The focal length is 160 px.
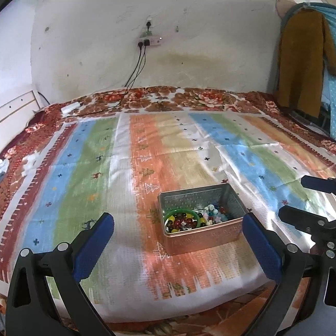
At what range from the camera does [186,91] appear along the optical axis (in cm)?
105.4

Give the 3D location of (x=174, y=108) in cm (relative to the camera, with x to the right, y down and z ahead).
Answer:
(3.7, -35.7, 91.4)

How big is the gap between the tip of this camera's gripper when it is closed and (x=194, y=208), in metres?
0.20

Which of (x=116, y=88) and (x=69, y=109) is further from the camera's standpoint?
(x=116, y=88)

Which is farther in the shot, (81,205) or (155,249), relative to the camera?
(81,205)

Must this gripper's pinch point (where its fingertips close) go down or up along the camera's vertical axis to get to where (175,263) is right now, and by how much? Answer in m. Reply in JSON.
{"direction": "down", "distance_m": 0.121}

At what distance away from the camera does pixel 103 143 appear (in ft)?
1.86

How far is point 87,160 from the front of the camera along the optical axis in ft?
1.53

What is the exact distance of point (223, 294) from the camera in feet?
0.57

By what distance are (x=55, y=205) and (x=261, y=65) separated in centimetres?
166.5

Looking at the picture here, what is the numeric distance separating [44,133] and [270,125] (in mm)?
1337

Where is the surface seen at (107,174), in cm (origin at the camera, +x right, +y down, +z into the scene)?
(-16.7, 1.7, 41.3)

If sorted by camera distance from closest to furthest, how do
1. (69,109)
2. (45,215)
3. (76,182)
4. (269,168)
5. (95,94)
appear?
(45,215), (76,182), (269,168), (69,109), (95,94)

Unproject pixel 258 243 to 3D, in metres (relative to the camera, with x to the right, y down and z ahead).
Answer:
(0.054, 0.047, 0.078)

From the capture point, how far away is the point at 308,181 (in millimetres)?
159

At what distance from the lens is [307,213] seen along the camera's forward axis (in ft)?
0.31

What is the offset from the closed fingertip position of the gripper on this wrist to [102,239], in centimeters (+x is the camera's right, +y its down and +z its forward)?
(-5.2, 1.0, -3.8)

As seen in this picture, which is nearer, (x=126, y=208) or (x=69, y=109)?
(x=126, y=208)

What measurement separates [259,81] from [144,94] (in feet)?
3.42

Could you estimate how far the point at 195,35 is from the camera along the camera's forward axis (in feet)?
2.82

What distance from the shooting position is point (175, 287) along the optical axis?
192mm

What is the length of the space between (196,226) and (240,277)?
131 millimetres

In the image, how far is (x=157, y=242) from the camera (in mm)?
263

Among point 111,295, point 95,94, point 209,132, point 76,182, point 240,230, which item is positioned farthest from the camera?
point 95,94

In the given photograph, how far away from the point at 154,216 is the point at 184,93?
3.169 ft

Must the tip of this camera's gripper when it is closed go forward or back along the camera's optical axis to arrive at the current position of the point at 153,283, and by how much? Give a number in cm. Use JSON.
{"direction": "forward", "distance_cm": 6.7}

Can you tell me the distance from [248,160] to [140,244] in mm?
423
